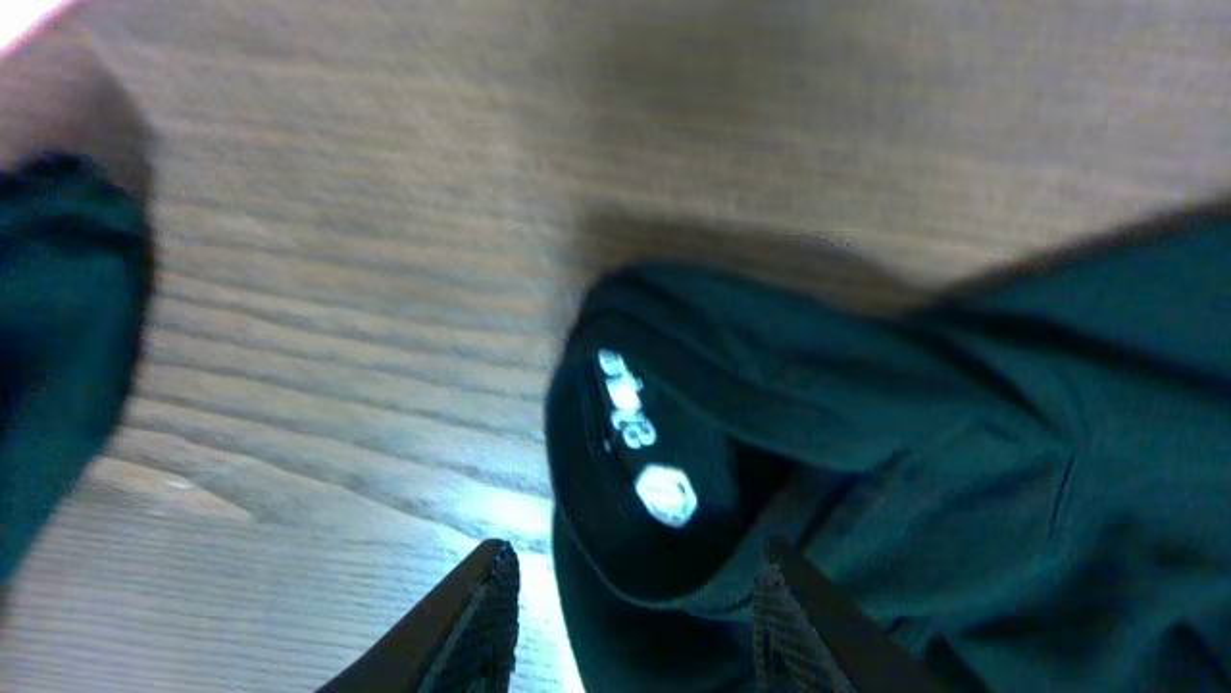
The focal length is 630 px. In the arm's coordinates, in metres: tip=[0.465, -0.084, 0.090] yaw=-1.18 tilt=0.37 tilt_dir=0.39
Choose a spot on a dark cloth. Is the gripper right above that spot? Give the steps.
Dark cloth: at (976, 443)
Going straight down, the gripper lands at: (616, 433)
Offset right in the picture ≈ 0.105 m
Offset up in the picture ≈ -0.001 m
Picture right, in the arm's axes = (cos(yaw), sin(yaw)) = (cos(-1.18), sin(-1.18)) = (0.381, -0.925)
Picture up, in the arm's axes = (-sin(yaw), cos(yaw)) = (0.925, 0.381)
Move = offset right × picture right + offset up × picture up = 0.105 × (0.381, -0.925) + (-0.001) × (0.925, 0.381) = (0.039, -0.098) m
Goal = tip + move = (0.465, -0.084) + (0.039, -0.098) = (0.504, -0.182) m
Length of the move = √(0.039² + (-0.098)²) = 0.105 m
Lined up (within 0.02 m)? 0.105 ≥ 0.02, so no
